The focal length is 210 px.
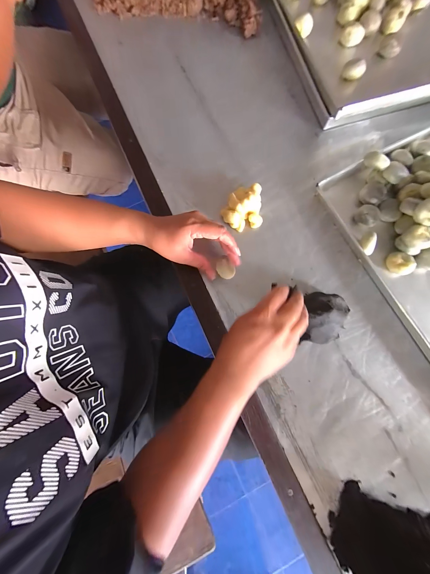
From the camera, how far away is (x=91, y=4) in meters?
0.49

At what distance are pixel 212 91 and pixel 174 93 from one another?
8.2cm

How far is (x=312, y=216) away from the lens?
0.40 meters

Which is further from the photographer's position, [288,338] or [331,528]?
[331,528]

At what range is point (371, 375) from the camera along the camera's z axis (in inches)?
13.85

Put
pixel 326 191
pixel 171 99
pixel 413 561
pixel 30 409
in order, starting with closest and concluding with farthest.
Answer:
pixel 30 409
pixel 413 561
pixel 326 191
pixel 171 99

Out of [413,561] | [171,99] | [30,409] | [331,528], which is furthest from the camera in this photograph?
[171,99]

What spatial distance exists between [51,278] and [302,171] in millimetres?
457

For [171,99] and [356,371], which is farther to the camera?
[171,99]

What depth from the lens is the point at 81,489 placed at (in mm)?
202

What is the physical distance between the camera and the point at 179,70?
46.9 cm

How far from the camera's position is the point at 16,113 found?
53.0cm

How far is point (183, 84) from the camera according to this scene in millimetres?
464

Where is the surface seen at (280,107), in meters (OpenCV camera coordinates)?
(0.137, -0.376, 0.451)

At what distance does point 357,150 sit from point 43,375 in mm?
630

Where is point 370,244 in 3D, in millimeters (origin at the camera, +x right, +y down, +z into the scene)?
(260, -70, 360)

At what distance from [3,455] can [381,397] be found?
1.525 ft

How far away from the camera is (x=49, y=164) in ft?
1.95

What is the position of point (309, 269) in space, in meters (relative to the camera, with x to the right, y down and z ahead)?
(0.172, -0.032, 0.392)

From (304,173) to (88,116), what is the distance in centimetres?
68.0

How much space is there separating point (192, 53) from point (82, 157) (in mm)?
393

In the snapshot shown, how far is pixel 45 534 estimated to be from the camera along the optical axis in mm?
164

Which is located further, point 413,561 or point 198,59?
point 198,59
